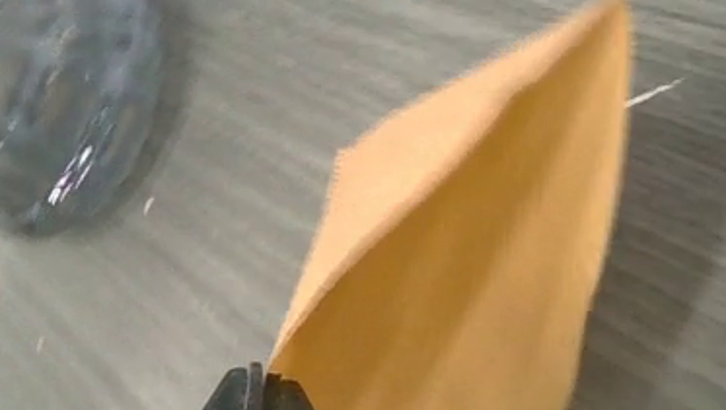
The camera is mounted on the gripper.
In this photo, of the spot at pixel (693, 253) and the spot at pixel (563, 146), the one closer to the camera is the spot at pixel (563, 146).
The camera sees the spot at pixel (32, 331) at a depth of 0.309 m.
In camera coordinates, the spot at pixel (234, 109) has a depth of 0.273 m.
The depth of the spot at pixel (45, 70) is 0.259 m.
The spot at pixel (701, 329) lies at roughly 0.175 m from the camera.
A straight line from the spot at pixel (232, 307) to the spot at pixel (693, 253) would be 0.130 m long.
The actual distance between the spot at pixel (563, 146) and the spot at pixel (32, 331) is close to 0.245 m.
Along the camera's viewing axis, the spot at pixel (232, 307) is 0.251 m out.
